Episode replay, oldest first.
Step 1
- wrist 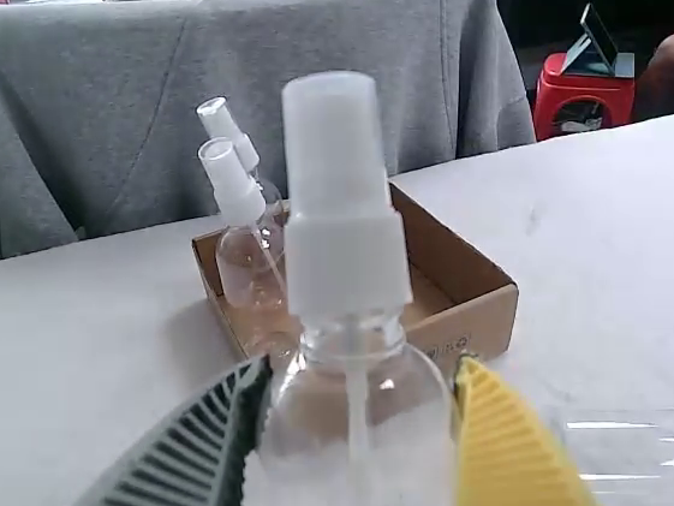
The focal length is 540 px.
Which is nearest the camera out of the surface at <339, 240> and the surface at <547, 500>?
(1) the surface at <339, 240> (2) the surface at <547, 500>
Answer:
2
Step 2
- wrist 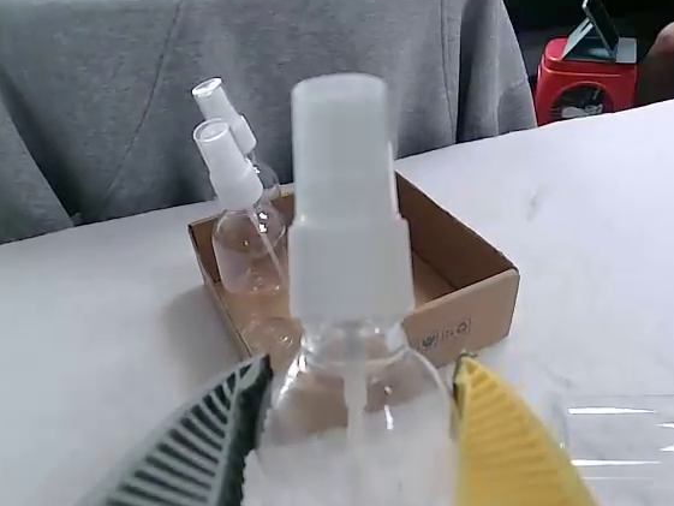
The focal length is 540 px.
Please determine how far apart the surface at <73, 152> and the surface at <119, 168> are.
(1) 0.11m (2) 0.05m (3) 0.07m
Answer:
2
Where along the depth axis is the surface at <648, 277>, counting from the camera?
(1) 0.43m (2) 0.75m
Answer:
1
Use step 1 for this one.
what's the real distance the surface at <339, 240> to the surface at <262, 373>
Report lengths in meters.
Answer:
0.03m.
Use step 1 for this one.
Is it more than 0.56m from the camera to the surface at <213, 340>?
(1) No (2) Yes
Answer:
1
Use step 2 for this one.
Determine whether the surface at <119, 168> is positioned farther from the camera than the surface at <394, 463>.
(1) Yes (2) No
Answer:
1
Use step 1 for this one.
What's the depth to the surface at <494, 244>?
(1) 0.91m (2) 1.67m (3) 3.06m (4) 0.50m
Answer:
4
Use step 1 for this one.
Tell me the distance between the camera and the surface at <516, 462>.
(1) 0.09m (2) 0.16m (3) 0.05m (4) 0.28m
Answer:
1
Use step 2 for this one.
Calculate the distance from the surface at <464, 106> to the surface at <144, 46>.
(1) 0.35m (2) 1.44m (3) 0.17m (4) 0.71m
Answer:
1
